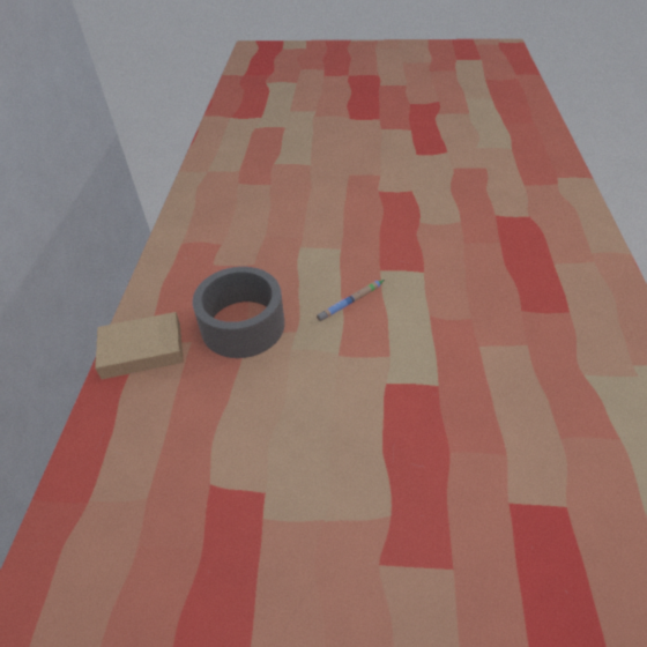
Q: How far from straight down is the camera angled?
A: 42°
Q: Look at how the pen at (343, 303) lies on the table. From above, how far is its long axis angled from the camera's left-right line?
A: 38°
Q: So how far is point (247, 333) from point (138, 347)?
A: 12 centimeters
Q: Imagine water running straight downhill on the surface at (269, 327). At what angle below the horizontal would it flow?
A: 90°
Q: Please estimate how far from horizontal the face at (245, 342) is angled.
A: 90°
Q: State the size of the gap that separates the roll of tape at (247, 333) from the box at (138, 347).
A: 2 centimeters
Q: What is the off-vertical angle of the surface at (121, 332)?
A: 90°
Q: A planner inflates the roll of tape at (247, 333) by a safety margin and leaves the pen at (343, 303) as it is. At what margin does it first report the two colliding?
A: 4 centimeters
